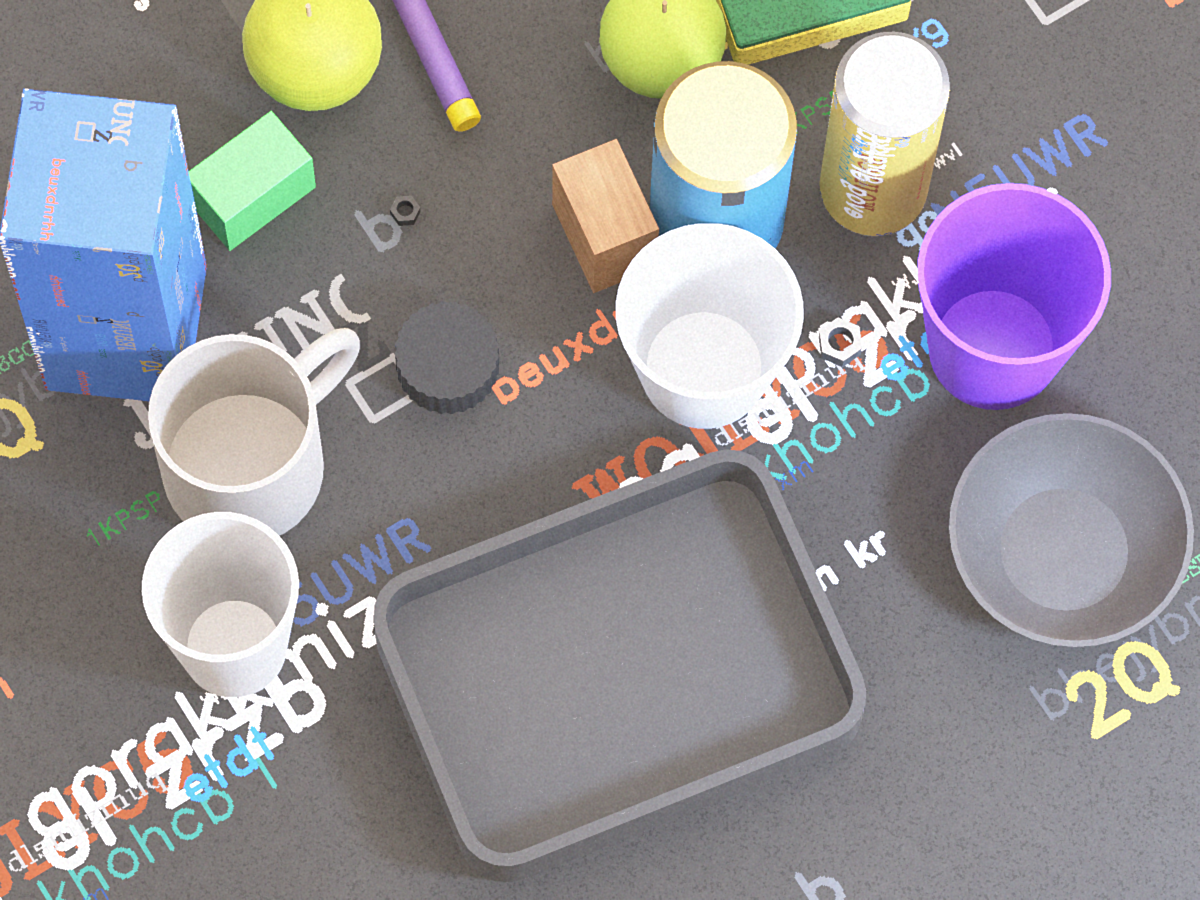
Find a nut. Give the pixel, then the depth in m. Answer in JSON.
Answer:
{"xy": [401, 203], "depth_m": 2.235}

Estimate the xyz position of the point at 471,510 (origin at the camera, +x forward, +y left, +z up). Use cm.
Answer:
(218.9, 6.1, -2.9)

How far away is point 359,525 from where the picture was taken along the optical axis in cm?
218.6

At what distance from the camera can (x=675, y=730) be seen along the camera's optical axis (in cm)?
215.3

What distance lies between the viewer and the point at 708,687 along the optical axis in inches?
85.02

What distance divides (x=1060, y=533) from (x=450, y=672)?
0.299 meters

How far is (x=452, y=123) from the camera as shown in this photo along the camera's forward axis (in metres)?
2.243

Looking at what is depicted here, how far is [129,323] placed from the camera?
2.102 metres

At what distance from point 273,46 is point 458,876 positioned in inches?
16.13

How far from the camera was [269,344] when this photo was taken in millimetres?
2130

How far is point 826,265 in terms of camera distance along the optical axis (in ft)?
7.322

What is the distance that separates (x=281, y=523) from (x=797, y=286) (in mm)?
269

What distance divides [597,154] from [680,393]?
0.140m

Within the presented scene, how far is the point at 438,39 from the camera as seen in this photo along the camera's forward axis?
7.391ft

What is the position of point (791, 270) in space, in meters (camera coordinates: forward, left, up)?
(2.144, -0.090, 0.084)
